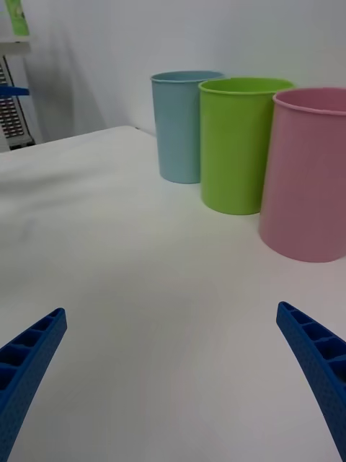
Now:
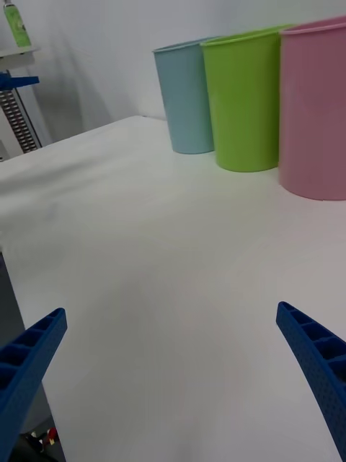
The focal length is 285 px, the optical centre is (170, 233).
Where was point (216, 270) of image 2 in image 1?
[185, 326]
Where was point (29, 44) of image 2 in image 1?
[27, 33]
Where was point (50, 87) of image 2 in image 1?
[45, 77]
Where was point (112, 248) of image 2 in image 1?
[85, 285]
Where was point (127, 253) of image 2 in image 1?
[101, 293]
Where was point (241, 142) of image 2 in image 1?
[226, 186]
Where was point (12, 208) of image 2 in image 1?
out of view
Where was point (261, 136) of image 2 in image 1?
[246, 183]
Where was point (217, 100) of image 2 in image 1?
[208, 143]
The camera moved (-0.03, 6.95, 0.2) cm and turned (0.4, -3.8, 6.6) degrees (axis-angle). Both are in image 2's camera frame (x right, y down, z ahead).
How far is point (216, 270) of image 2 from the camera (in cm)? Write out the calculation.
Match in image 1: (185, 326)
Lens distortion: small
With the camera's turn undone = (185, 326) rotated by (-0.4, 3.8, -6.6) degrees = (215, 325)
Shift in y = 325 - 270 = 55 px
Pixels from centre = 325 - 233 = 92 px
Depth = (focal length * move down - pixels from centre * move ahead) / shift = (285 * 6.95 - 92 * 0.2) / 55 = (1980.75 - 18.4) / 55 = 1962.35 / 55 = 35.7 cm
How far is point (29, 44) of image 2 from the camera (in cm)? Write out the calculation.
Match in image 1: (27, 33)
Lens distortion: too large to triangulate
Depth by eye ≈ 133.4 cm
